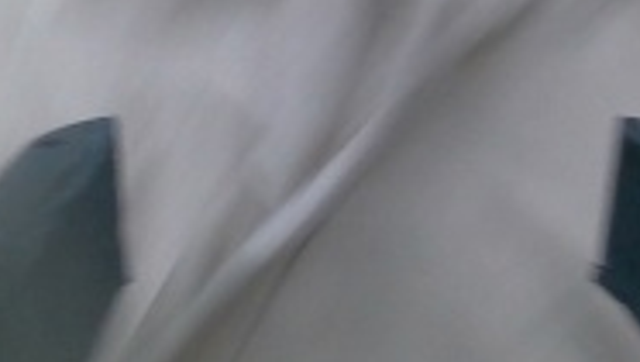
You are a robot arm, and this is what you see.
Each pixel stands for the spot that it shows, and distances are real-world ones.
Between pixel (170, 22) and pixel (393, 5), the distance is 2 inches.
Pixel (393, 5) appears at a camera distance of 6 inches.
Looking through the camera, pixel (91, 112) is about 6 inches away.
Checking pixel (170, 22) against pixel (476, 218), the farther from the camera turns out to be pixel (170, 22).
